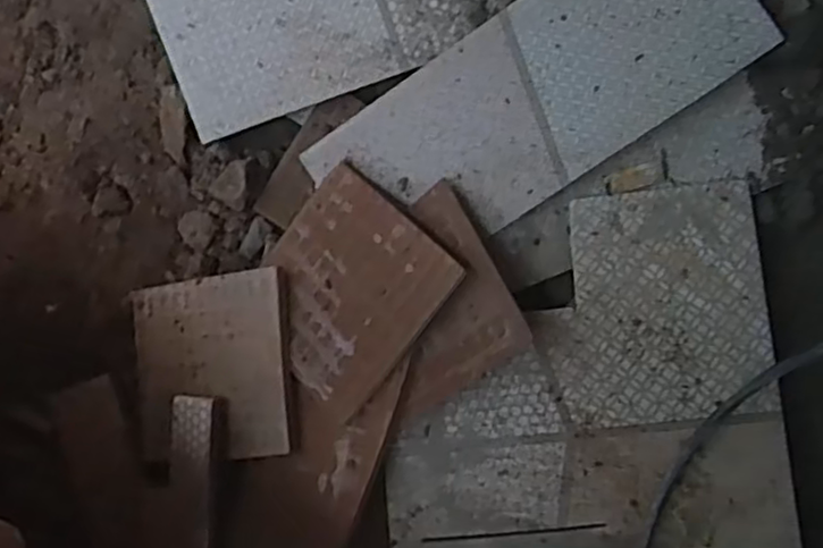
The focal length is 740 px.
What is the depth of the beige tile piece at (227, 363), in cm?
40.3
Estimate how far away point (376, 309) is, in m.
0.387
